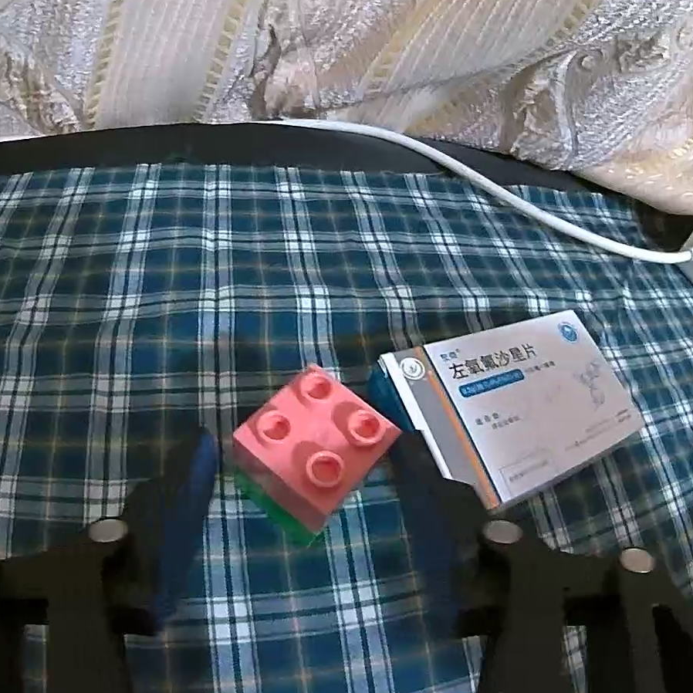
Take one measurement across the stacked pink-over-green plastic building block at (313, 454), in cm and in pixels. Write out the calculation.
Real span ≈ 3.0 cm
Edge pixels: (259, 409), (354, 489)
Span in the image = √((354 − 259)² + (489 − 409)²) = 124 px
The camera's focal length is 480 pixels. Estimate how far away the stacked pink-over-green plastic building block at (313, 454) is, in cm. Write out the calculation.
Distance = focal length × real span / span in the image = 480 × 3.0 / 124 = 11.6 cm
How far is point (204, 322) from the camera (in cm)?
17.7
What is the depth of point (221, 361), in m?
0.17
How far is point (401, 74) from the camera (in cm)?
23.5
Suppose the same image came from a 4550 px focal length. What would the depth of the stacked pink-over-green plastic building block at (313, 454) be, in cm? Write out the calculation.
Distance = focal length × real span / span in the image = 4550 × 3.0 / 124 = 110.1 cm
